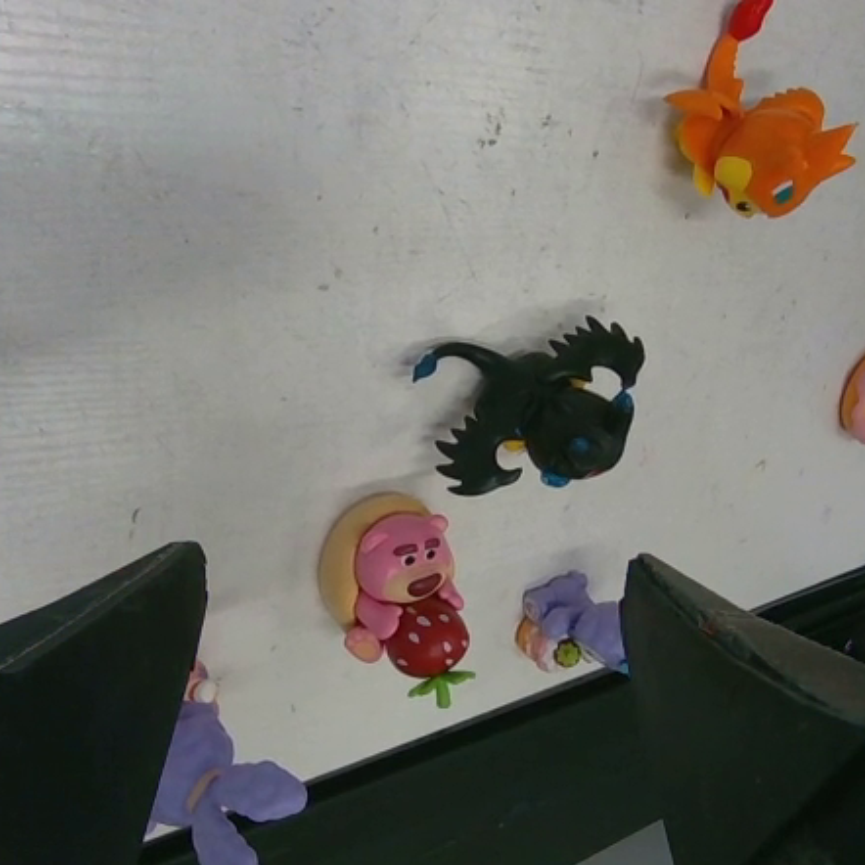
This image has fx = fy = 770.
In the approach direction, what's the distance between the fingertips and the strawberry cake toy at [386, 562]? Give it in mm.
70 mm
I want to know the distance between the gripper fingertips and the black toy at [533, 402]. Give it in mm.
152 mm
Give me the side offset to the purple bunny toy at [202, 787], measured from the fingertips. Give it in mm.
left: 66 mm
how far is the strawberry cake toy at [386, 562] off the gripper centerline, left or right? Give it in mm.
left: 14 mm
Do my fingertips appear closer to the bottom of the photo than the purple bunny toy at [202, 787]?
no
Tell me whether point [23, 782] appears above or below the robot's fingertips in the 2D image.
below
